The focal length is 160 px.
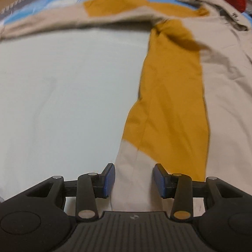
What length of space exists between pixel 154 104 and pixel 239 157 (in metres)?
0.14

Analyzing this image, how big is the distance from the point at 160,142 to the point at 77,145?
0.335ft

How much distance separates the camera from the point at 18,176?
0.17 meters

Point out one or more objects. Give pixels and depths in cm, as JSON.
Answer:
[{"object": "bed", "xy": [42, 95], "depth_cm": 23.3}]

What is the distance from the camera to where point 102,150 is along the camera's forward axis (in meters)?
0.20

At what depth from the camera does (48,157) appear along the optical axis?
0.19 metres

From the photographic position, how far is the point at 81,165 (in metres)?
0.18

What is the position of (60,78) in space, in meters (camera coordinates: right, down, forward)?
(-0.112, -0.081, 0.253)

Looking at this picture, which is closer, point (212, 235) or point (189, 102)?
point (212, 235)

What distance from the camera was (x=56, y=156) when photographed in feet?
0.61

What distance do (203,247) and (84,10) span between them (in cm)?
55.8

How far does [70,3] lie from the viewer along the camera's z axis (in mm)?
448

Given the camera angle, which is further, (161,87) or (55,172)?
(161,87)

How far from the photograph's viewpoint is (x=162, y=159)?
182 millimetres

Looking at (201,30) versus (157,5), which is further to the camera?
(157,5)

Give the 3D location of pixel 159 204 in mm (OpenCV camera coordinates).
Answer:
(35, 84, 156)

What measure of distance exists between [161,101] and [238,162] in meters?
0.14

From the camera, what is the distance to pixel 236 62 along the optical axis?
1.001 feet
